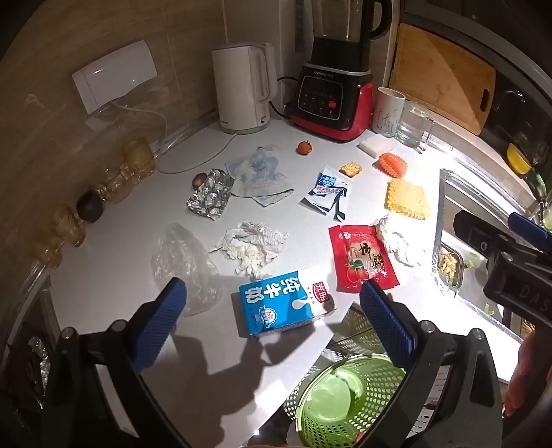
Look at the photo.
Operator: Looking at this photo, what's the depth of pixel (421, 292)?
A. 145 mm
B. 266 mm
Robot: B
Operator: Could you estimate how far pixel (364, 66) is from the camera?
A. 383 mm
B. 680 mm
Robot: A
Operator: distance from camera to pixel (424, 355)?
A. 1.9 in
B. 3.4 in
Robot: A
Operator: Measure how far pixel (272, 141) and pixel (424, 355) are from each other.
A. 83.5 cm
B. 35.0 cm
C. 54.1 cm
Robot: C
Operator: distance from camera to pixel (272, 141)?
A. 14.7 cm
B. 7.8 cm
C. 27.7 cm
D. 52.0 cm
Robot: D
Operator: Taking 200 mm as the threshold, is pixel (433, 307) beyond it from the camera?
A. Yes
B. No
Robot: A
